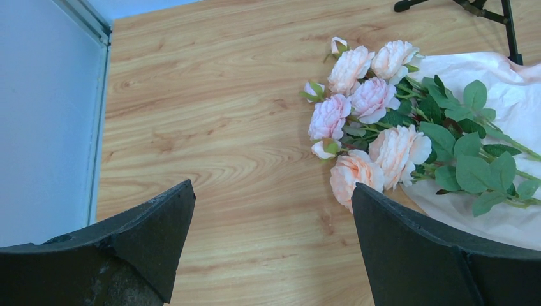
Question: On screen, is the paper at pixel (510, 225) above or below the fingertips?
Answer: below

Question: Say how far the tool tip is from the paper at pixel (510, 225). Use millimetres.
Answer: 320 mm

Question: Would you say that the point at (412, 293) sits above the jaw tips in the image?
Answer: no

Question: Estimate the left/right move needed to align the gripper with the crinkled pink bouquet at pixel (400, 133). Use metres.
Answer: right 0.136 m

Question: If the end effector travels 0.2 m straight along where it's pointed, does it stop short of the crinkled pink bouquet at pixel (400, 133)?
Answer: no

